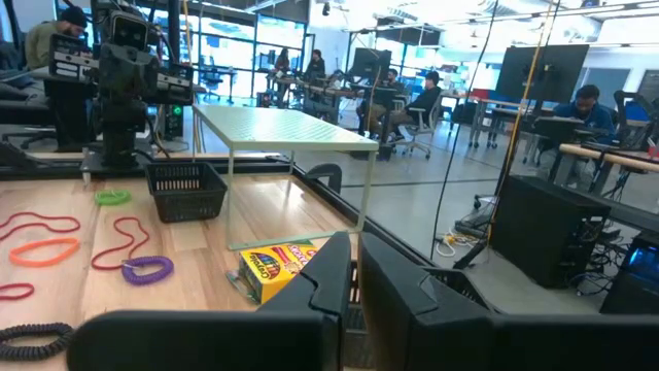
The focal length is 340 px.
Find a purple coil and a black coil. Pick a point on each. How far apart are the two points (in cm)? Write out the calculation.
Purple coil: at (138, 279), depth: about 37.0 cm
Black coil: at (37, 331), depth: about 28.9 cm
Difference across the image: about 4.8 cm
Depth difference = 37.0 - 28.9 = 8.1 cm
Distance = sqrt(difference across the image^2 + depth difference^2) = sqrt(4.8^2 + 8.1^2) = 9.4 cm
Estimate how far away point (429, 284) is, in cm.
6.9
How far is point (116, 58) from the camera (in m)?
0.461
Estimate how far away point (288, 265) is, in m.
0.395
